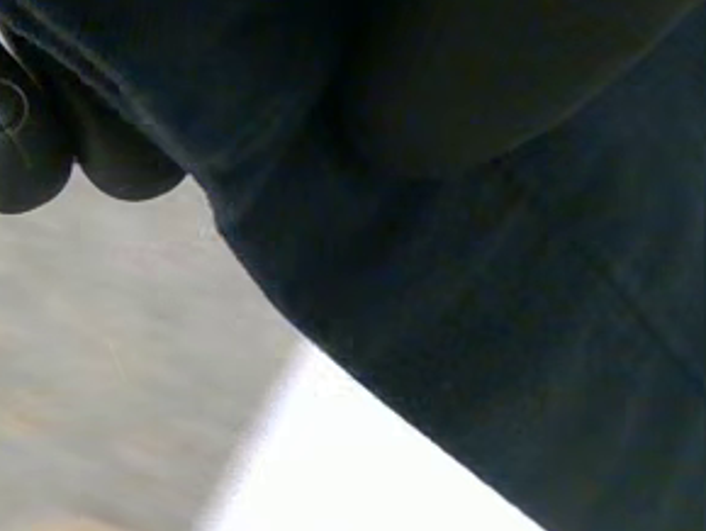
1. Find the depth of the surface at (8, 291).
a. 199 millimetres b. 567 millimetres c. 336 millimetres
b
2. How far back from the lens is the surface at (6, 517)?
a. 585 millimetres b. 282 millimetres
a
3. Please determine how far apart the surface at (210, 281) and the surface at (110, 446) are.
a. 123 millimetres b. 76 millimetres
a
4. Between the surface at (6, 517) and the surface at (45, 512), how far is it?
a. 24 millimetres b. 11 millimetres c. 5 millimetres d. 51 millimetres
a
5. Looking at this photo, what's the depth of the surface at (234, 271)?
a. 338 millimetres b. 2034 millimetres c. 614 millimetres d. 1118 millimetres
c
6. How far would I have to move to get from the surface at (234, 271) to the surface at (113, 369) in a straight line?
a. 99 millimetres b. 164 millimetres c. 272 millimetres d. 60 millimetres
a
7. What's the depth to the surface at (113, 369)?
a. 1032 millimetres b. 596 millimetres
b
